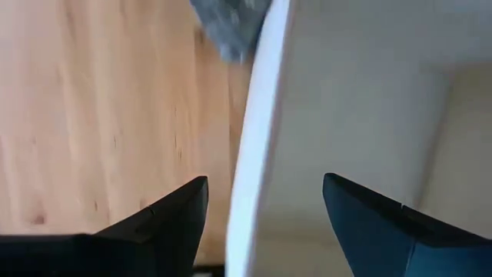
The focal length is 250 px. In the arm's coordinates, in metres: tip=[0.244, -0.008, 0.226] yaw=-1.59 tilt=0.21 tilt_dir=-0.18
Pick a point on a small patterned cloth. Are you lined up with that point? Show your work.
Small patterned cloth: at (231, 18)
Spot straight below the gripper: (250, 130)
Offset right in the picture ≈ -0.023 m
Offset up in the picture ≈ 0.138 m
Picture right, in the arm's axes = (cos(yaw), sin(yaw)) = (cos(-1.59), sin(-1.59)) = (-0.019, -1.000)
Picture up, in the arm's axes = (-sin(yaw), cos(yaw)) = (1.000, -0.019)
Move = offset right × picture right + offset up × picture up = -0.023 × (-0.019, -1.000) + 0.138 × (1.000, -0.019) = (0.138, 0.020) m
Target = tip + move = (0.244, -0.008) + (0.138, 0.020) = (0.382, 0.012) m
Distance to move = √(0.138² + 0.020²) = 0.139 m
Lined up (within 0.02 m)? 0.139 ≥ 0.02, so no
